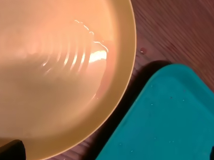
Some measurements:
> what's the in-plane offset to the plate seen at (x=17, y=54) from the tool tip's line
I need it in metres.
left by 0.082m; up by 0.025m
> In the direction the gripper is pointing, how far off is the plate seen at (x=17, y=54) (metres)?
about 0.079m
